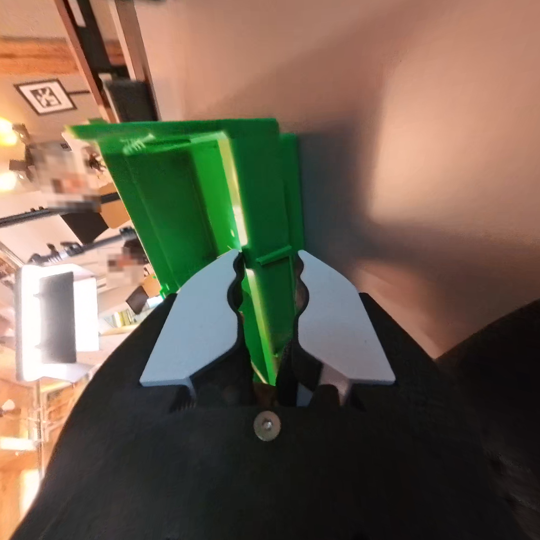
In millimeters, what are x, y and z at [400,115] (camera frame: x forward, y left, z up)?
(83, -48, 57)

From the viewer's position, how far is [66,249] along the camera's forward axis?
64.7cm

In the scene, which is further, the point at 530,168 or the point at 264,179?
the point at 264,179

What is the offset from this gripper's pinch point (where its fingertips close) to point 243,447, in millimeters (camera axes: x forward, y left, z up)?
(-97, 5, -46)

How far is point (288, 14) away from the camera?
106mm

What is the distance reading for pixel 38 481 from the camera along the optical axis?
3.282 m

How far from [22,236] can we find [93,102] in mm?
3218

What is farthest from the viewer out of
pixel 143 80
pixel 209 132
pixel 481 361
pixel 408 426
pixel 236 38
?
pixel 143 80

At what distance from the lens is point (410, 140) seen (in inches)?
3.28

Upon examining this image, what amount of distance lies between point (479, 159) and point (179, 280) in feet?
1.117

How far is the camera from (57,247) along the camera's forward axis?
4305 mm

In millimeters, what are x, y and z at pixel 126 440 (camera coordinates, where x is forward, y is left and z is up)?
(50, 32, -38)

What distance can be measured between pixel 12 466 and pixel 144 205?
194.46 inches

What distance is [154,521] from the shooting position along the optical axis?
38 millimetres

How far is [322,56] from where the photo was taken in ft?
0.329

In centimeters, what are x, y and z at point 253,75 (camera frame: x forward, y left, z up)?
(14.3, 1.0, 12.2)

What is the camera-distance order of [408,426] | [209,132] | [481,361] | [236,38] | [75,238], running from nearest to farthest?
[408,426] → [481,361] → [209,132] → [236,38] → [75,238]

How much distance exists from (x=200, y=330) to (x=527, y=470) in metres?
0.115

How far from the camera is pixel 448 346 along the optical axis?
0.328 ft

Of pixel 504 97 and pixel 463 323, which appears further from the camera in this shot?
pixel 463 323

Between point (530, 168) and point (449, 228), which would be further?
point (449, 228)

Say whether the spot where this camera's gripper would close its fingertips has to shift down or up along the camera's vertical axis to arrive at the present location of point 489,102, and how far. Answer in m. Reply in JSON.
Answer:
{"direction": "up", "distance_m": 0.037}

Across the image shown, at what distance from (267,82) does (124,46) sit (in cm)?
47.5

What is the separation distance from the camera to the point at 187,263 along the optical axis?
33.4 cm

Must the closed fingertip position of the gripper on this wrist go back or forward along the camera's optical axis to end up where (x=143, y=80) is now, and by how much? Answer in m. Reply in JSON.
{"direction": "forward", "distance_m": 0.238}

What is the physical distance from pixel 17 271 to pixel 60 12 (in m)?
1.268

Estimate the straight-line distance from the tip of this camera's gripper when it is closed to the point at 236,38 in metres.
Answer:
0.139
